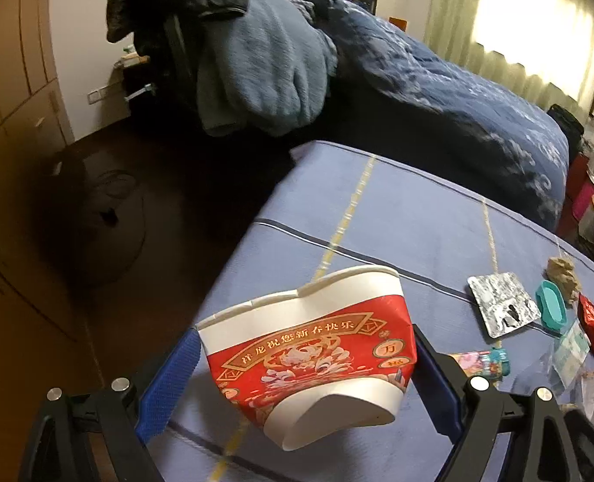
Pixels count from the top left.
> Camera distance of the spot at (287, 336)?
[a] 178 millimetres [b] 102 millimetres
[b] 102 millimetres
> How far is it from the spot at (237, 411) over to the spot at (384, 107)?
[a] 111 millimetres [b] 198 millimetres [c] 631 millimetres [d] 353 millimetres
[c] 631 millimetres
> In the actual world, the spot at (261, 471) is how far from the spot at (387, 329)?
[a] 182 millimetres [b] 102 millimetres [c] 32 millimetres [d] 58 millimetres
[b] 102 millimetres
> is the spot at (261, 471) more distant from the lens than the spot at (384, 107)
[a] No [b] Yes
[a] No
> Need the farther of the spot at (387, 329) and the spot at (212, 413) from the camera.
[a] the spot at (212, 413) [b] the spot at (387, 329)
[a] the spot at (212, 413)
